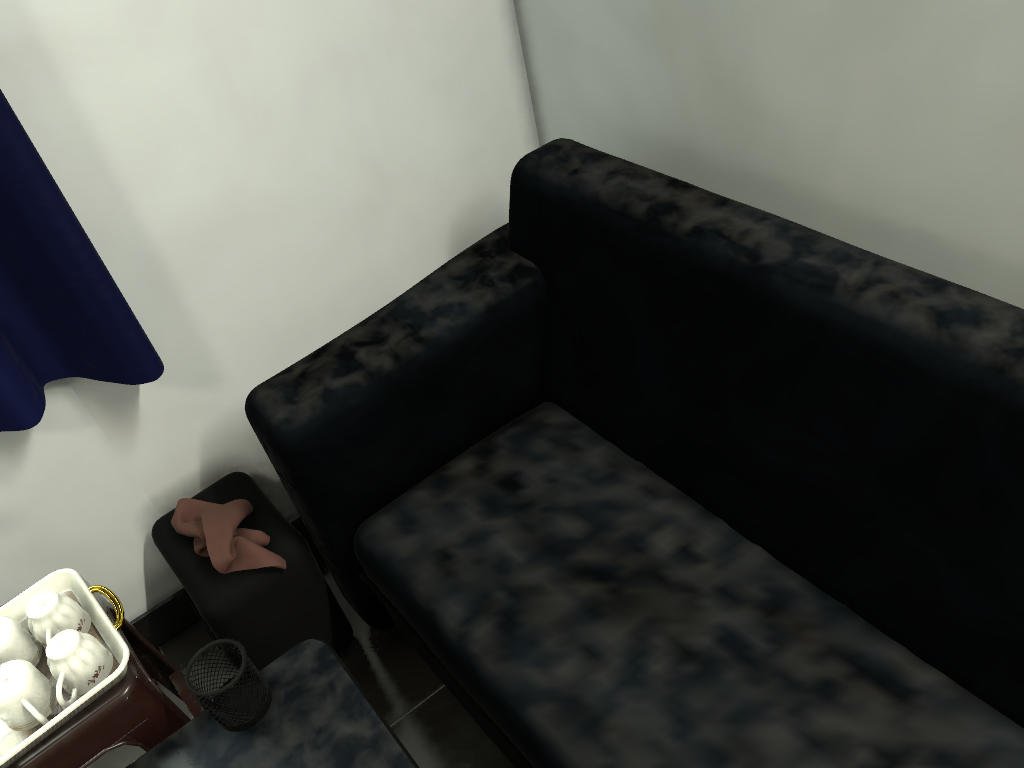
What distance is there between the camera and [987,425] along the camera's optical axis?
0.955 m

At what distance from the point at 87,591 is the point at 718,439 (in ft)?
3.017

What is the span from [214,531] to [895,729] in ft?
3.528

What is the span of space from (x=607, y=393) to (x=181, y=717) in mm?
798

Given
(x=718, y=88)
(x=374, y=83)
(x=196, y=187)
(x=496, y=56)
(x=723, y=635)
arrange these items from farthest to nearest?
1. (x=496, y=56)
2. (x=374, y=83)
3. (x=196, y=187)
4. (x=718, y=88)
5. (x=723, y=635)

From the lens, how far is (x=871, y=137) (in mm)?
1151

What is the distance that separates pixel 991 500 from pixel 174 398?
1.307 metres

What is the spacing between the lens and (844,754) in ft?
3.404

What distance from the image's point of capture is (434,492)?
4.843 feet

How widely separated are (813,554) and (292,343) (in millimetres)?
1016

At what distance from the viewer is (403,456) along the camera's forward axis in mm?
1488

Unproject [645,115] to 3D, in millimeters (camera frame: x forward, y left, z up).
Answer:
(1505, -226, 454)

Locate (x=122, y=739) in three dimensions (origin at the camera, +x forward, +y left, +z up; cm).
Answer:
(117.5, 51.4, -46.9)

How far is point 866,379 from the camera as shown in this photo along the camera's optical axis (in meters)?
1.061

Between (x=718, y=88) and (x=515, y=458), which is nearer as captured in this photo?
(x=718, y=88)

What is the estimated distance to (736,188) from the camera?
141.4cm

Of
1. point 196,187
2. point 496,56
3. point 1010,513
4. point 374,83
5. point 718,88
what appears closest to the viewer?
point 1010,513

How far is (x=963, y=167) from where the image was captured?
1065 mm

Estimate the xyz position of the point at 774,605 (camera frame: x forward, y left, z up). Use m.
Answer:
(1.203, -0.355, -0.299)

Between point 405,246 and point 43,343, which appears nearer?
point 43,343

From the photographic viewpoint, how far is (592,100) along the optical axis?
1606 millimetres

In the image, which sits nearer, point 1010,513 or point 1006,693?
point 1010,513

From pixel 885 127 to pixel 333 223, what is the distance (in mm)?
951
